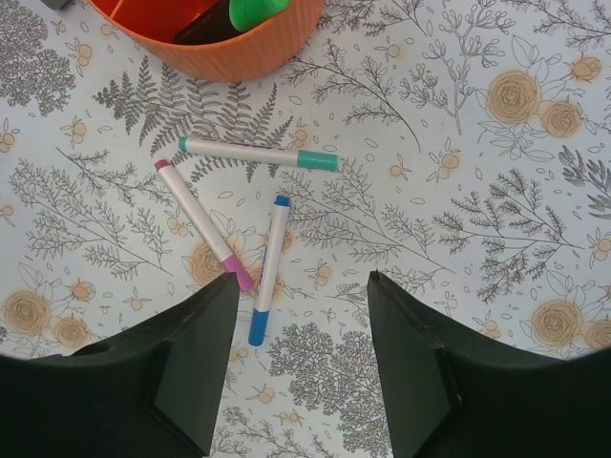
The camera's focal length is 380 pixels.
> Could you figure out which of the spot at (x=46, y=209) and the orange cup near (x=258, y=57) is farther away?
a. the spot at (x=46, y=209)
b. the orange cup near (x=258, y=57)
a
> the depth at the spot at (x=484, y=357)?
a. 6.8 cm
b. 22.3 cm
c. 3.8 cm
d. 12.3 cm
a
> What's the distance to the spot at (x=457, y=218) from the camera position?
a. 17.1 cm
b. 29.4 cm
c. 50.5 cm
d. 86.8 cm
b
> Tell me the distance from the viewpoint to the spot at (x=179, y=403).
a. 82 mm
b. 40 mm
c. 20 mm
a
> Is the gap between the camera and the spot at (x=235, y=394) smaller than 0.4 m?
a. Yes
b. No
a
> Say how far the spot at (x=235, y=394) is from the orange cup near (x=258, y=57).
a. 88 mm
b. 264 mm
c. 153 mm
b
